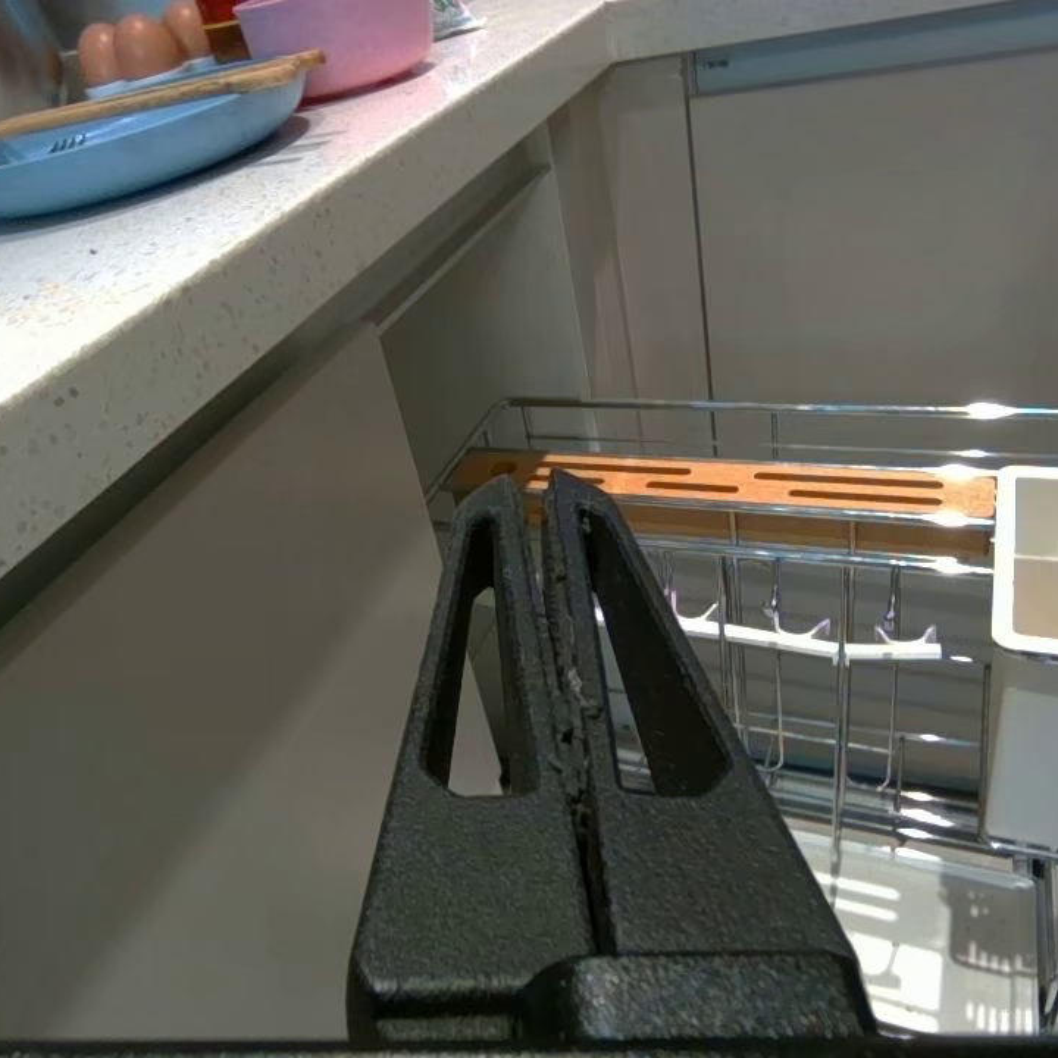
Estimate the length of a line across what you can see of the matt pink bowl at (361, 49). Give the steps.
Actual span ≈ 10.0 cm
Edge pixels: (250, 49), (426, 49)
Apparent span = 426 - 250 = 176 px
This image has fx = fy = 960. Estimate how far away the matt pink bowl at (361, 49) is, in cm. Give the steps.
Depth = focal length × actual span / apparent span = 960 × 10.0 / 176 = 54.5 cm
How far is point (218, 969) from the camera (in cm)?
38.7
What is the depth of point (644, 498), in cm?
64.2
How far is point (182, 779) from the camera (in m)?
0.358
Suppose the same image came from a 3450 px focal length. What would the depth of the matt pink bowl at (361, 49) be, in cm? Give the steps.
Depth = focal length × actual span / apparent span = 3450 × 10.0 / 176 = 196.0 cm
